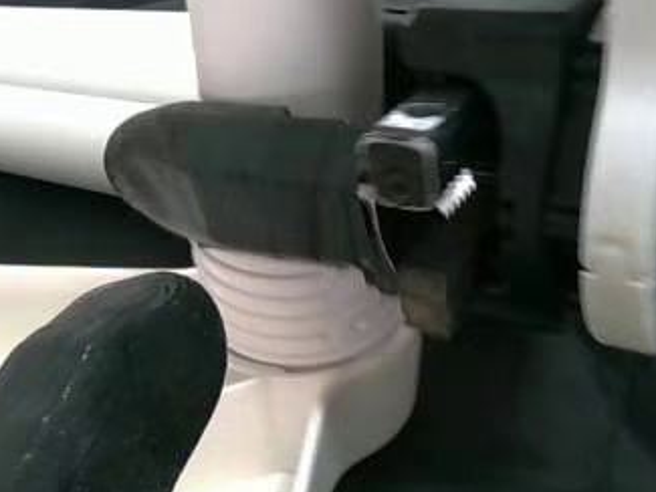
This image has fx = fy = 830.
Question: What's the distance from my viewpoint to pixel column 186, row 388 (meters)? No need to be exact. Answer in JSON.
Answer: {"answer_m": 0.09}

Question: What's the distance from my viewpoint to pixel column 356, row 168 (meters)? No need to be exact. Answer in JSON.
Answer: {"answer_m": 0.12}

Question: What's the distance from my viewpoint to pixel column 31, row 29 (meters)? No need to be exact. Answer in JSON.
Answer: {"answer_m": 0.35}

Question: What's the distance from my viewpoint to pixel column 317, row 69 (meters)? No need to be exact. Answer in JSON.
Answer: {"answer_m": 0.14}

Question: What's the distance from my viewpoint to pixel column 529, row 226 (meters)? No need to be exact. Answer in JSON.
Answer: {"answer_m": 0.12}

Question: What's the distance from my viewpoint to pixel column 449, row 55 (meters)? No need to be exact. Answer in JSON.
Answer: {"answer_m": 0.12}

